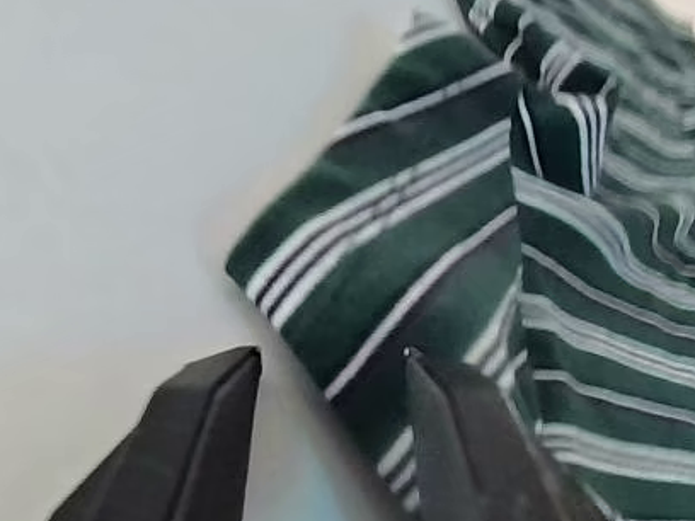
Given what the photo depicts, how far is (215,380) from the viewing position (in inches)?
2.95

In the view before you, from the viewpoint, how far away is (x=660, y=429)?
0.172 metres

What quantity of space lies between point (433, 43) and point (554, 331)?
0.096 m

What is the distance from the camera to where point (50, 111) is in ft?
0.358

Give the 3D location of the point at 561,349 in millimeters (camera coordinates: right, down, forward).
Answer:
(63, 27, 156)

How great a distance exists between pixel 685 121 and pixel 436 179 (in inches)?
10.86

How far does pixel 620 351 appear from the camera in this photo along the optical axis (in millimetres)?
175

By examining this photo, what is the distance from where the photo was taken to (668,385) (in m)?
0.186

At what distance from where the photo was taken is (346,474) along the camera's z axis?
11.0cm

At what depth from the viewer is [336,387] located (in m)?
0.107

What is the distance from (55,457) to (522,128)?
0.175 m

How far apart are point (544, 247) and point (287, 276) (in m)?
0.097

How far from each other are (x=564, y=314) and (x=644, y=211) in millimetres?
98

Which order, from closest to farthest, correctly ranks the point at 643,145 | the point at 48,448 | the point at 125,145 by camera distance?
1. the point at 48,448
2. the point at 125,145
3. the point at 643,145

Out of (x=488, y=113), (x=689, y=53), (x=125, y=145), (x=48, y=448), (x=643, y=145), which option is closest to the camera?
(x=48, y=448)

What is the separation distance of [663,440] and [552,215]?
0.268 ft

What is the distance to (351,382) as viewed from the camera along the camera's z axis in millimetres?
107

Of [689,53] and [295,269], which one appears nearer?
[295,269]

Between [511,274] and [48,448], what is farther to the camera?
[511,274]

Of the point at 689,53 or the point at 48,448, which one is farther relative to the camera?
the point at 689,53

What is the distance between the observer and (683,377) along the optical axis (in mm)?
196

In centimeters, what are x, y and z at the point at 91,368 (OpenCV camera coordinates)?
(-4.8, 2.0, 9.2)

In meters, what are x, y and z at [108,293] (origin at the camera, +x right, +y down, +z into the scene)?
(-0.047, 0.007, 0.099)
